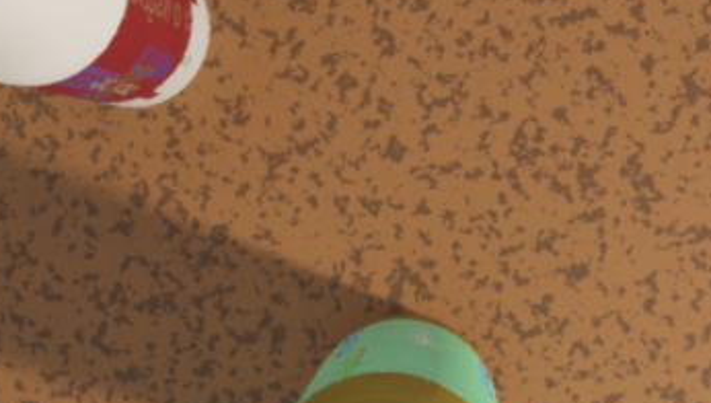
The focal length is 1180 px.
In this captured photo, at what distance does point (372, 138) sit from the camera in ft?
1.298

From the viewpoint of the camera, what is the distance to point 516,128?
392 mm

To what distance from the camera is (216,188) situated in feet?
1.314

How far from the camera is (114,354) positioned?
0.405 meters

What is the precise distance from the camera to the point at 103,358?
40.5 cm
